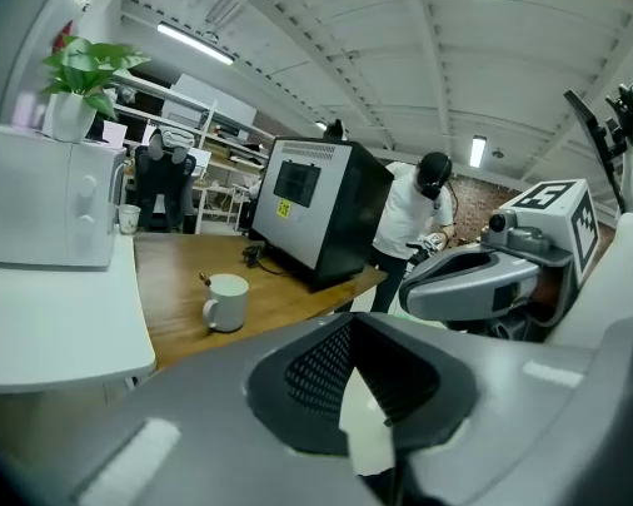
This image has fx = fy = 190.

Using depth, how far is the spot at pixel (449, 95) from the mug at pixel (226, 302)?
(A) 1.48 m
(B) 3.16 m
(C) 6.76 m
B

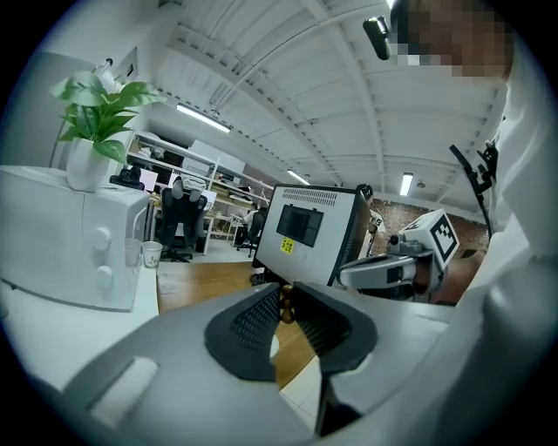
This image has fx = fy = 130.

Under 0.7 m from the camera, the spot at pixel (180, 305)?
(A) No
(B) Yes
B

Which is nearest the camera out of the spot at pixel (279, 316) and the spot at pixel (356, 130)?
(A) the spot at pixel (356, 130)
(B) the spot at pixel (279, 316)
B

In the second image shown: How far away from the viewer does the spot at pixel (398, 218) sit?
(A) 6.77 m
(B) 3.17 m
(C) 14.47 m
B

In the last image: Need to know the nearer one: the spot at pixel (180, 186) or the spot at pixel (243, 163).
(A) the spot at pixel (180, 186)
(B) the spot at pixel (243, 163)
A

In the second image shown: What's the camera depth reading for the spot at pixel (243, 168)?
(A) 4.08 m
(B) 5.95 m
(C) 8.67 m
A

